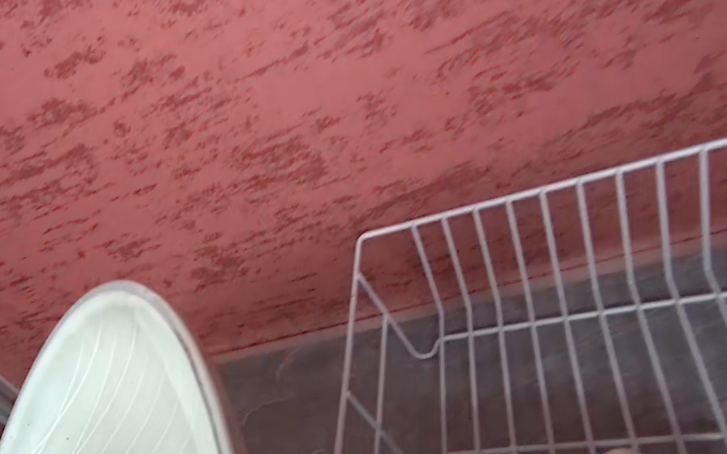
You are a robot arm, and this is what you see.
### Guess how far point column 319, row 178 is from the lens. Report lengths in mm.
501 mm

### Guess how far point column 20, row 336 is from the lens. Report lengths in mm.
645 mm

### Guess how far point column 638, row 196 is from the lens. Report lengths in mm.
517 mm

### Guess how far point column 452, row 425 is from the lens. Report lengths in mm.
473 mm

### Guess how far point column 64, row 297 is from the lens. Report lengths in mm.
596 mm

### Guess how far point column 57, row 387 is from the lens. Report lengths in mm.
177 mm

